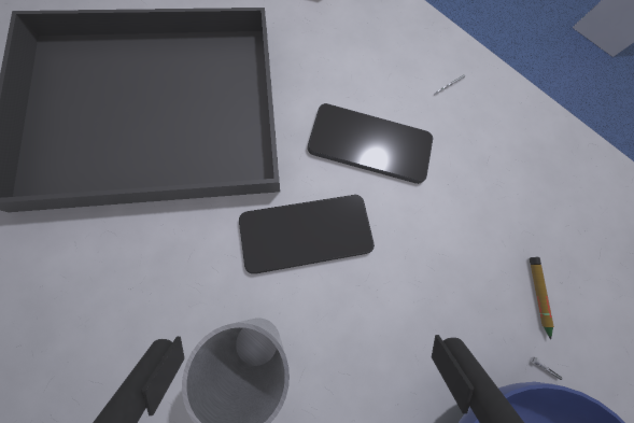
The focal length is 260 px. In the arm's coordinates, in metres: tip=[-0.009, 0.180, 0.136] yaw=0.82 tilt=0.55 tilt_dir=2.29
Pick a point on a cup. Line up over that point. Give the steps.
Cup: pixel (236, 380)
Going straight down, the gripper lands at: (297, 305)
Gap right in the image ~ -0.054 m
Gap up in the image ~ -0.059 m
Image right, in the arm's axes = (cos(yaw), sin(yaw)) = (cos(0.82), sin(0.82)) = (0.682, 0.731)
Image up, in the arm's axes = (-sin(yaw), cos(yaw)) = (-0.731, 0.682)
Move = gap right * image right + gap up * image up = -0.054 * (0.682, 0.731) + (-0.059) * (-0.731, 0.682) = (0.006, -0.080) m
New position = tip + move = (-0.009, 0.180) + (0.006, -0.080) = (-0.003, 0.100) m
Length of the move = sqrt(0.006**2 + (-0.080)**2) = 0.080 m
Lined up before the move (within 0.02 m)? 0.080 >= 0.02, so no
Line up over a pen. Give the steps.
Pen: pixel (541, 295)
Going straight down, the gripper lands at: (297, 305)
Gap right in the image ~ 0.279 m
Gap up in the image ~ 0.010 m
Image right, in the arm's axes = (cos(yaw), sin(yaw)) = (cos(0.82), sin(0.82)) = (0.682, 0.731)
Image up, in the arm's axes = (-sin(yaw), cos(yaw)) = (-0.731, 0.682)
Move = gap right * image right + gap up * image up = 0.279 * (0.682, 0.731) + 0.010 * (-0.731, 0.682) = (0.183, 0.211) m
New position = tip + move = (-0.009, 0.180) + (0.183, 0.211) = (0.174, 0.391) m
Length of the move = sqrt(0.183**2 + 0.211**2) = 0.279 m
Lined up before the move (within 0.02 m)? 0.279 >= 0.02, so no
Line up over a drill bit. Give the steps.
Drill bit: pixel (450, 84)
Going straight down, the gripper lands at: (297, 305)
Gap right in the image ~ 0.212 m
Gap up in the image ~ 0.295 m
Image right, in the arm's axes = (cos(yaw), sin(yaw)) = (cos(0.82), sin(0.82)) = (0.682, 0.731)
Image up, in the arm's axes = (-sin(yaw), cos(yaw)) = (-0.731, 0.682)
Move = gap right * image right + gap up * image up = 0.212 * (0.682, 0.731) + 0.295 * (-0.731, 0.682) = (-0.071, 0.356) m
New position = tip + move = (-0.009, 0.180) + (-0.071, 0.356) = (-0.080, 0.536) m
Length of the move = sqrt((-0.071)**2 + 0.356**2) = 0.363 m
Lined up before the move (within 0.02 m)? 0.363 >= 0.02, so no
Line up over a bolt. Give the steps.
Bolt: pixel (537, 362)
Going straight down, the gripper lands at: (297, 305)
Gap right in the image ~ 0.260 m
Gap up in the image ~ -0.060 m
Image right, in the arm's axes = (cos(yaw), sin(yaw)) = (cos(0.82), sin(0.82)) = (0.682, 0.731)
Image up, in the arm's axes = (-sin(yaw), cos(yaw)) = (-0.731, 0.682)
Move = gap right * image right + gap up * image up = 0.260 * (0.682, 0.731) + (-0.060) * (-0.731, 0.682) = (0.221, 0.149) m
New position = tip + move = (-0.009, 0.180) + (0.221, 0.149) = (0.212, 0.329) m
Length of the move = sqrt(0.221**2 + 0.149**2) = 0.267 m
Lined up before the move (within 0.02 m)? 0.267 >= 0.02, so no
